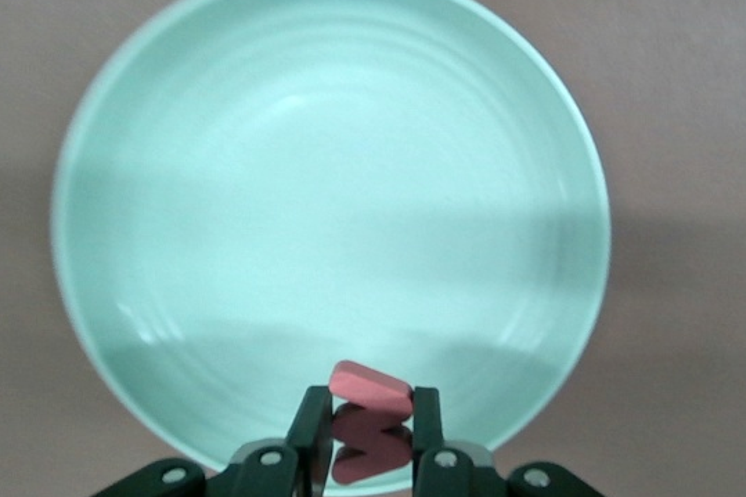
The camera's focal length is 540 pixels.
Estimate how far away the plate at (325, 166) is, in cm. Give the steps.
True span ≈ 19.6 cm
Edges: (51, 231), (603, 189)
Span in pixels = sqrt((603 - 51)^2 + (231 - 189)^2) = 554 px
Depth = focal length * true span / span in pixels = 540 * 19.6 / 554 = 19.1 cm
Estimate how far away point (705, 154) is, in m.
0.219
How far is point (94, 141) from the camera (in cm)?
18.3
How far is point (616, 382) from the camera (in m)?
0.237
